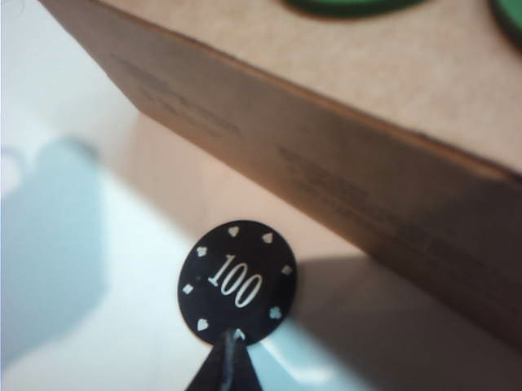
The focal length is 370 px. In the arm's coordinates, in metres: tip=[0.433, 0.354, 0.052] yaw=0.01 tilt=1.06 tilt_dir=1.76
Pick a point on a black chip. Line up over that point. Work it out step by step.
Black chip: pixel (238, 277)
Where the gripper would land: (242, 342)
Offset right in the picture: about -0.002 m
Offset up in the picture: about 0.018 m
Picture right, in the arm's axes = (cos(yaw), sin(yaw)) = (cos(0.01), sin(0.01)) = (1.000, 0.010)
Picture up, in the arm's axes = (-sin(yaw), cos(yaw)) = (-0.010, 1.000)
Move = offset right * picture right + offset up * picture up = -0.002 * (1.000, 0.010) + 0.018 * (-0.010, 1.000) = (-0.002, 0.018) m
Target = tip + move = (0.433, 0.354) + (-0.002, 0.018) = (0.431, 0.372) m
Distance to move = sqrt((-0.002)^2 + 0.018^2) = 0.018 m
Lined up to begin with (within 0.02 m)? 0.018 < 0.02, so yes
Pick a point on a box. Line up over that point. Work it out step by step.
Box: pixel (379, 122)
Where the gripper would land: (242, 342)
Offset right in the picture: about 0.041 m
Offset up in the picture: about 0.019 m
Picture right, in the arm's axes = (cos(yaw), sin(yaw)) = (cos(0.01), sin(0.01)) = (1.000, 0.010)
Picture up, in the arm's axes = (-sin(yaw), cos(yaw)) = (-0.010, 1.000)
Move = offset right * picture right + offset up * picture up = 0.041 * (1.000, 0.010) + 0.019 * (-0.010, 1.000) = (0.041, 0.019) m
Target = tip + move = (0.433, 0.354) + (0.041, 0.019) = (0.474, 0.373) m
Distance to move = sqrt(0.041^2 + 0.019^2) = 0.045 m
Lined up to begin with (within 0.02 m)? 0.045 >= 0.02, so no
